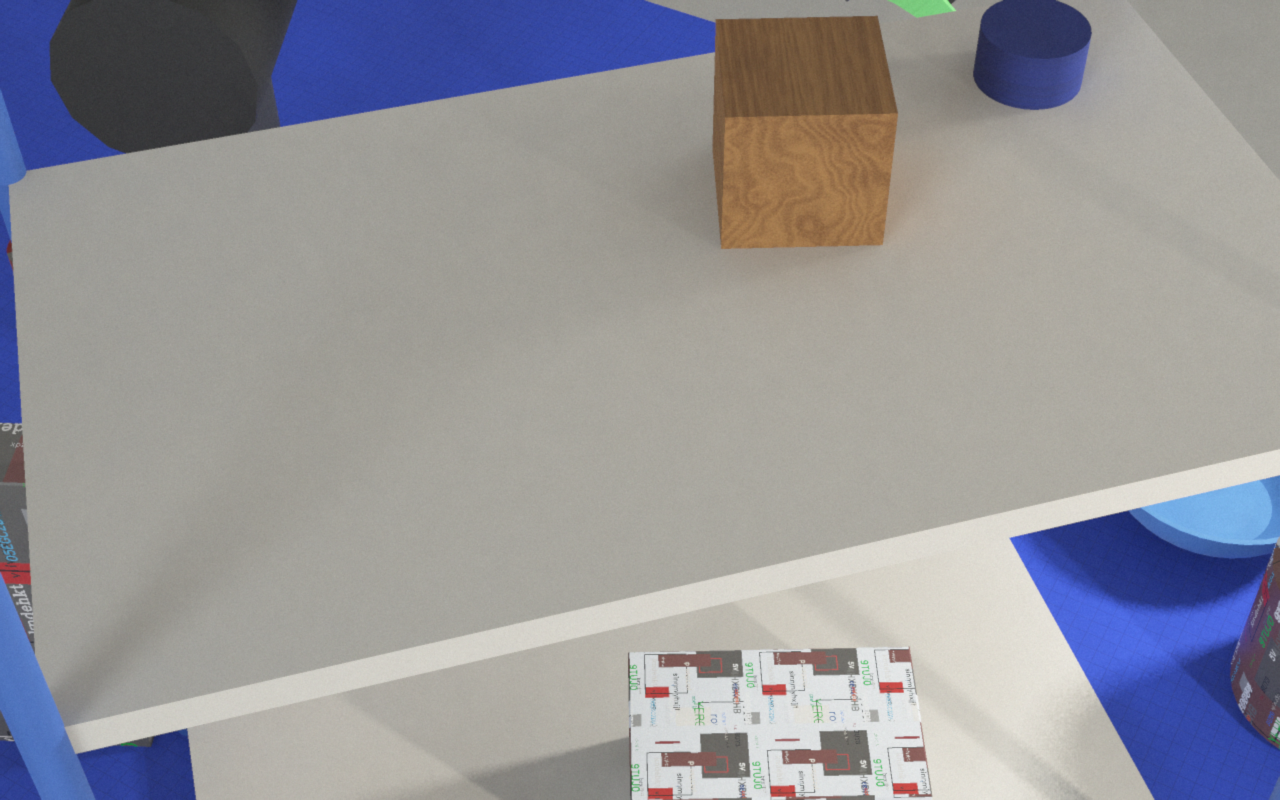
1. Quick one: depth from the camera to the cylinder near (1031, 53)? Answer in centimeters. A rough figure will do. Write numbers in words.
Sixty-two centimetres.
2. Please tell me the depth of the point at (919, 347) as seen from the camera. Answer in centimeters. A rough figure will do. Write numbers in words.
Fifty-five centimetres.
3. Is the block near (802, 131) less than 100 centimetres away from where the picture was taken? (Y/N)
Y.
